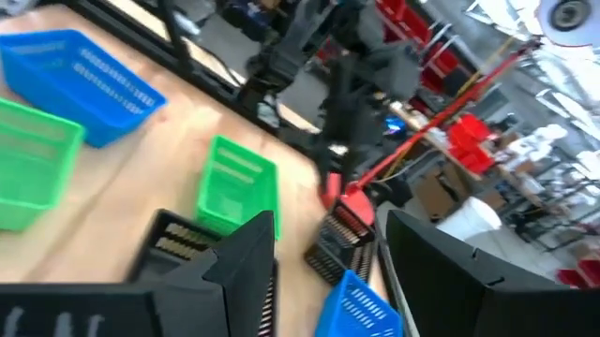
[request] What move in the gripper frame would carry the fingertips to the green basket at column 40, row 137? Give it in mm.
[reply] Go 275 millimetres left, 20 millimetres down and 199 millimetres forward.
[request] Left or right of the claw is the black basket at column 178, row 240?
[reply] Left, no doubt.
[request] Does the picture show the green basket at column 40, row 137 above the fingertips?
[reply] Yes.
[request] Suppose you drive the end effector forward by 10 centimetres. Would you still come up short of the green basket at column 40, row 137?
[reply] yes
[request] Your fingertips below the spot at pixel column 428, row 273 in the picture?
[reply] No.
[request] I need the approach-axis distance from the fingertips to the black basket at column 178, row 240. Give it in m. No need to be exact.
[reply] Approximately 0.19 metres.
